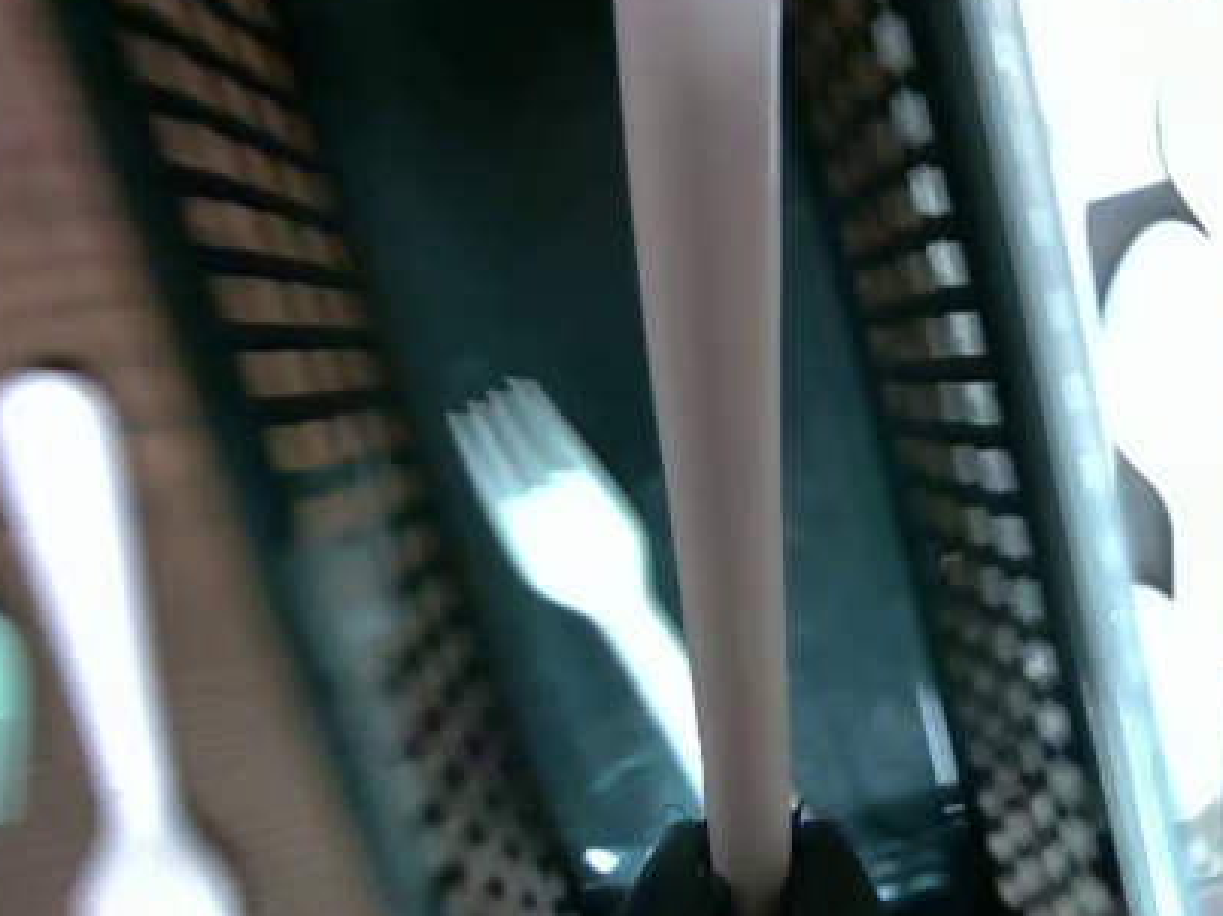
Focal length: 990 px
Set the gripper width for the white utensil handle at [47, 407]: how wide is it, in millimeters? 26 mm
